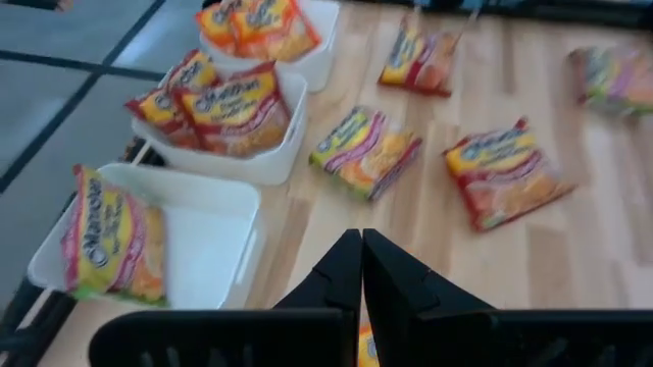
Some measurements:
Please identify which of the point at (621, 317) and the point at (509, 24) is nearest the camera.
point at (621, 317)
is the point at (549, 283) behind the point at (299, 155) depth-wise
Write 1 for yes and 0 for no.
0
Give me the depth of the point at (322, 267). Answer in millimetres. Number only.
77
Camera distance of the point at (400, 259) (millimetres)? Number only.
81
